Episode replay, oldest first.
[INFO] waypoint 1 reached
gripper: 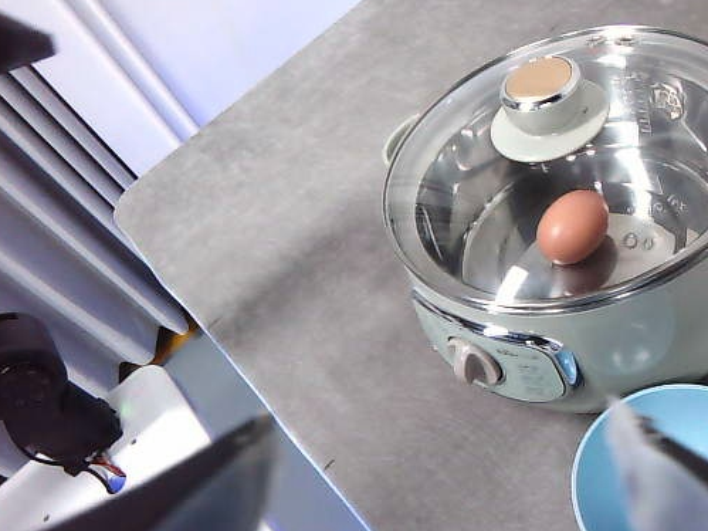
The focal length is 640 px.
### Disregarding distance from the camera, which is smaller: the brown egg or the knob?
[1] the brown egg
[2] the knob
[2] the knob

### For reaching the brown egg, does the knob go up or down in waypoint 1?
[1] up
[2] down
[1] up

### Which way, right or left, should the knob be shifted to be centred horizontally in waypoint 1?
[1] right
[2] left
[2] left

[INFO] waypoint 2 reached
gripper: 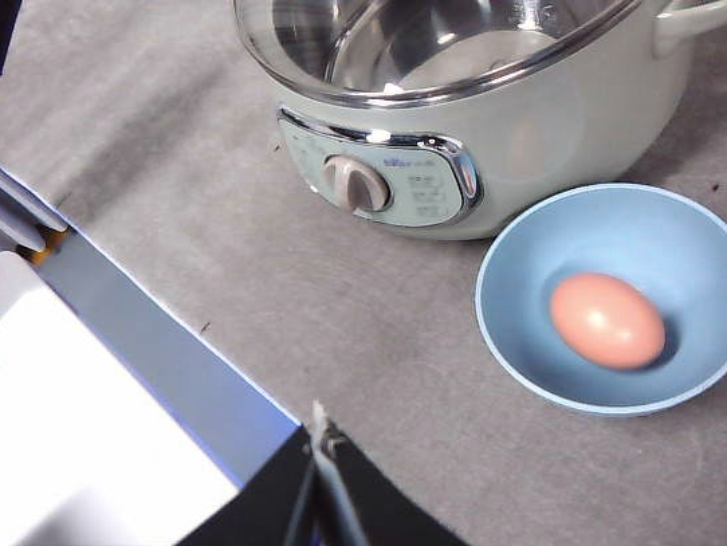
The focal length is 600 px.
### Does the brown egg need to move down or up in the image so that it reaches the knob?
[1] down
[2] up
[2] up

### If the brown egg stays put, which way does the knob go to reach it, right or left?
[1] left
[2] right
[2] right

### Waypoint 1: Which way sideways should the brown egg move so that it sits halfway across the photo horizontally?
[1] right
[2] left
[2] left

